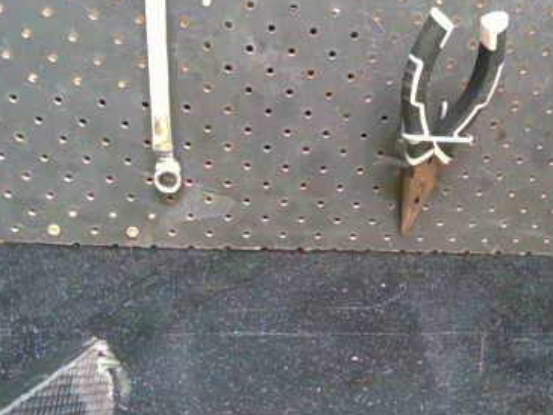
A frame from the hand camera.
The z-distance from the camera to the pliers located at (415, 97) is 28.3 cm.
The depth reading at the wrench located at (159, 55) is 31.7 cm.
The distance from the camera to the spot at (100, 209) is 36.8 cm.
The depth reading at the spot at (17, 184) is 36.2 cm.
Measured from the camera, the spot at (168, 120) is 33.5 cm away.
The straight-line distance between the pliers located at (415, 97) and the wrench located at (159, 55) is 16.3 cm.
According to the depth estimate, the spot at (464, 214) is 36.1 cm from the camera.
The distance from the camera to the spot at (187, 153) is 34.9 cm.
